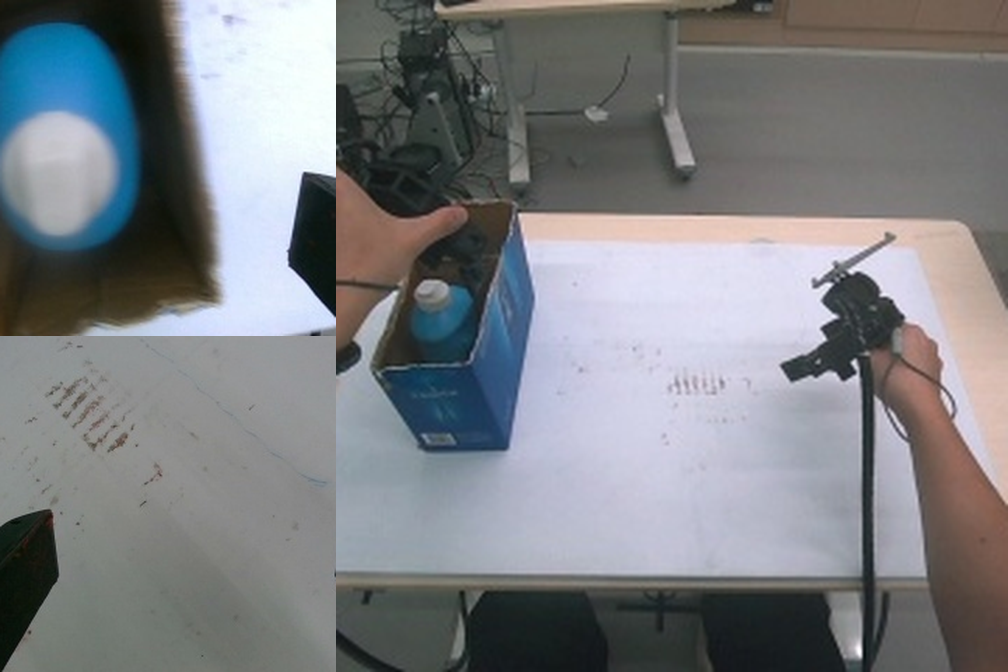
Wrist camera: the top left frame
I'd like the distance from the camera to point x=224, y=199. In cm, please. about 33.6cm
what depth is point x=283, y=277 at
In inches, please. about 14.1in
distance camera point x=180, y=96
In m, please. about 0.148m
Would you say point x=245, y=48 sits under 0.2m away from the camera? no
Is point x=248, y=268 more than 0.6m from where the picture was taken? no
